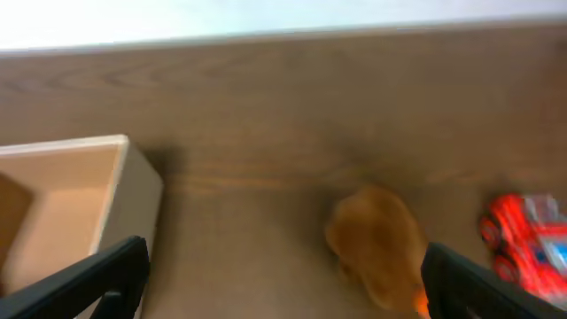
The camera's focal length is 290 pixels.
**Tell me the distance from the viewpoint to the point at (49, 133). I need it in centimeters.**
45.7

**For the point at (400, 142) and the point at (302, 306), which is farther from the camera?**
point at (400, 142)

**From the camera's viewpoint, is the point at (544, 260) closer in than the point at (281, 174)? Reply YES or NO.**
YES

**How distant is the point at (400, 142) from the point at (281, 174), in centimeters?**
17.4

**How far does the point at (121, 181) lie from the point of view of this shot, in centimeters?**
28.9

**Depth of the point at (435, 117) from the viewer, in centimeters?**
42.5

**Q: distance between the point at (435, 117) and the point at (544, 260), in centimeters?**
22.7

